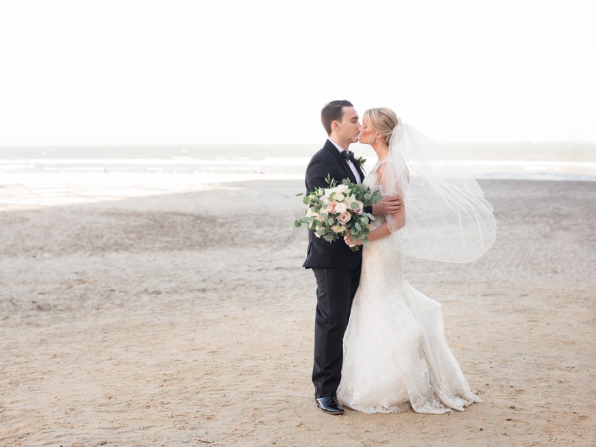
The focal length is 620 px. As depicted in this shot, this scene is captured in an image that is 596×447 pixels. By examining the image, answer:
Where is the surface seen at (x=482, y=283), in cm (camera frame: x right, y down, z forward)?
(278, 91, 942)

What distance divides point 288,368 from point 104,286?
4734mm

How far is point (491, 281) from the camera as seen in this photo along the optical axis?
962 cm

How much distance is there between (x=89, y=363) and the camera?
5.61m

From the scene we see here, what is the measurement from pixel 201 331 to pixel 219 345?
2.20 feet

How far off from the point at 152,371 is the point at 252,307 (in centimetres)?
273

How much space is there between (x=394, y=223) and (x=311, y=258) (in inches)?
22.8

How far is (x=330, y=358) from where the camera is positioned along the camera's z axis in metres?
4.09

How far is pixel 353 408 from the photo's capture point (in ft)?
13.5

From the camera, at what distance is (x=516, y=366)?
17.8 feet

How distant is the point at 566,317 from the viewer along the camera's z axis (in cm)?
732

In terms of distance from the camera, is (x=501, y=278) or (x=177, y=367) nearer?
(x=177, y=367)

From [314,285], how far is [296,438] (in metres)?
5.62

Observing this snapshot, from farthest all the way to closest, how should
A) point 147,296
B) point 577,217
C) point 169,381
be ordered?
point 577,217 > point 147,296 > point 169,381

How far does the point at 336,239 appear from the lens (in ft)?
13.1

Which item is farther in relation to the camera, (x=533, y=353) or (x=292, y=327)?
(x=292, y=327)

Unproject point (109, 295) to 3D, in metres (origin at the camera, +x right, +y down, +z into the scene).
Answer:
(-2.63, 1.01, 8.63)

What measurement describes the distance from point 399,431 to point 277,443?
75 cm

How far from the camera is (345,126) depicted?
4010 mm

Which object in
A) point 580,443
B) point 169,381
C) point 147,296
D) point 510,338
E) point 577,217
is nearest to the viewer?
point 580,443

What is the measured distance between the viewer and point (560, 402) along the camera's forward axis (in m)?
4.49

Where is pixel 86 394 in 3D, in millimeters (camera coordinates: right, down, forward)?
(-1602, 1291, 4687)

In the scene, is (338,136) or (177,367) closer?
(338,136)
